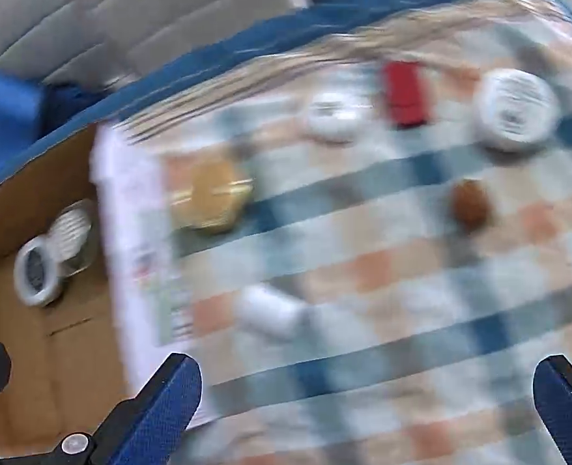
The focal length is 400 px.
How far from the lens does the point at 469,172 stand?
1.026ft

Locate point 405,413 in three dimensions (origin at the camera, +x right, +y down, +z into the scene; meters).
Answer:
(0.089, 0.143, 0.282)

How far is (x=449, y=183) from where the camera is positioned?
0.316 meters

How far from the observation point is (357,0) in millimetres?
377

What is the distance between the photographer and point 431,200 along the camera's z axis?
31.8cm

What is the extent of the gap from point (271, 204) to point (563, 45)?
325 millimetres

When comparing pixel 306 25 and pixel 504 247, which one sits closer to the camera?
pixel 504 247

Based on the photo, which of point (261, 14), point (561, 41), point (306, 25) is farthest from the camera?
point (261, 14)

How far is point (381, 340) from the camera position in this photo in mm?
303

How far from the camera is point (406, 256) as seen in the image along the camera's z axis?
31.4 cm

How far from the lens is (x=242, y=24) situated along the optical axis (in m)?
0.779

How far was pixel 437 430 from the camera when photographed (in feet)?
0.886

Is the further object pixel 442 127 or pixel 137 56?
pixel 137 56

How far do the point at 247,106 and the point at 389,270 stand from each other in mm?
215

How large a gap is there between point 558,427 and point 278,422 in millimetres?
267

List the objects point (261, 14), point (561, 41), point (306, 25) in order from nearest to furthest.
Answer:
point (561, 41) → point (306, 25) → point (261, 14)

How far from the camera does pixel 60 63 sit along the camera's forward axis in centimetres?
82.2

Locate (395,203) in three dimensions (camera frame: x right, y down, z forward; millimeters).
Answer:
(91, -25, 327)

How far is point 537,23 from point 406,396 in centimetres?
37.5

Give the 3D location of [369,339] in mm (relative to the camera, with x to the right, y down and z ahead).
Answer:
(64, 85, 306)

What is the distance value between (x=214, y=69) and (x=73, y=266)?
0.255 metres

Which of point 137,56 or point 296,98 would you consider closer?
point 296,98

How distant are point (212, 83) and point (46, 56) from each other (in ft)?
2.292
